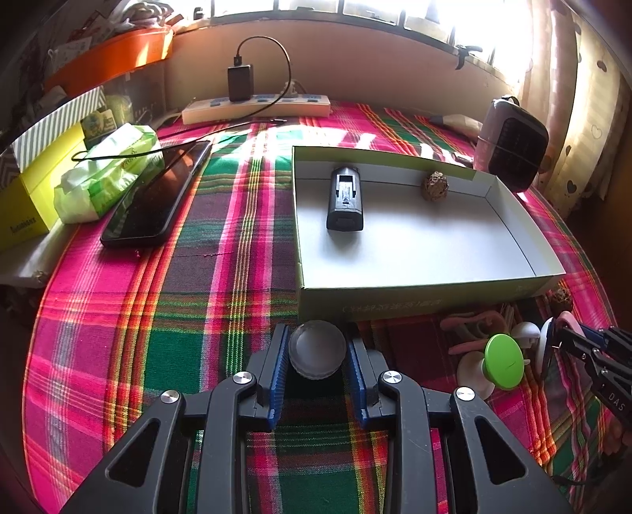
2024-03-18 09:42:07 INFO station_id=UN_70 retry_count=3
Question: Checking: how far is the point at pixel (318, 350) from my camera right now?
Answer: 10.6 centimeters.

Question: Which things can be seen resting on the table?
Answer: Phone, open box, power strip, small gadgets, cables

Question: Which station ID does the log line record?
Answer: UN_70

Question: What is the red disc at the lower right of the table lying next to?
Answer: The disc is green, not red, and it is next to a white rounded object.

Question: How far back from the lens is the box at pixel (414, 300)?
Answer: 12.1 centimeters.

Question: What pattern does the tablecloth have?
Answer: It has a plaid pattern of crossing coloured stripes.

